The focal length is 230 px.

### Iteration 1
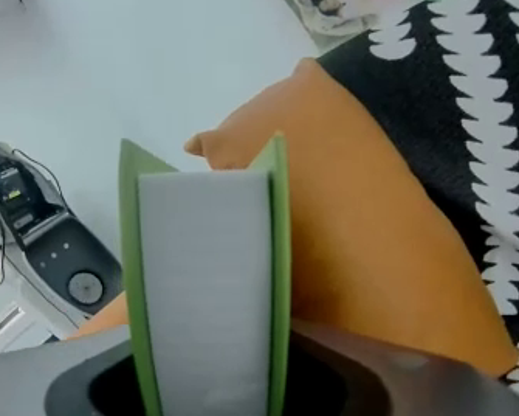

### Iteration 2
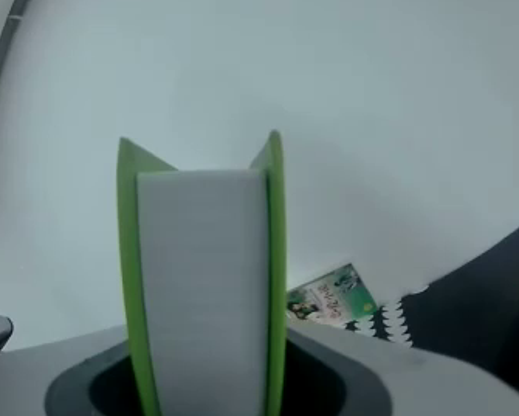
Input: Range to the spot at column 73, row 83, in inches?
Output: 26.3 inches, roughly.
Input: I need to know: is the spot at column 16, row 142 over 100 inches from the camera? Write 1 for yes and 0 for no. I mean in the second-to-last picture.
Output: 0
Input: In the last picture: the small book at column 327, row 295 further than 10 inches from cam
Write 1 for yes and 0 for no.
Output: 1
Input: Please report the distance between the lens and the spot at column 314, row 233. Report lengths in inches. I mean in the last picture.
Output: 21.1 inches, roughly.
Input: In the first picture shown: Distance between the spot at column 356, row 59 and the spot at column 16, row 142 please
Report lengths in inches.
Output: That's roughly 97.4 inches.
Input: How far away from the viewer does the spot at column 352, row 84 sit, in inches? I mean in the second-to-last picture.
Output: 8.7 inches or so.
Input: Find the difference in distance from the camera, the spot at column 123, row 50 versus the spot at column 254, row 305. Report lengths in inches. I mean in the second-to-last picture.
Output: The spot at column 123, row 50 is 20.7 inches farther back.
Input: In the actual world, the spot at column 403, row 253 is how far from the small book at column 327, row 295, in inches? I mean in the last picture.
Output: Around 7.6 inches, point to point.
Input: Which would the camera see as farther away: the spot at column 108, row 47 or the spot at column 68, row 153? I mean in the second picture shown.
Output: The spot at column 68, row 153, it's more distant.
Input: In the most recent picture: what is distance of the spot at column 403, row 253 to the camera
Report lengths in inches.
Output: 19.2 inches from the camera.
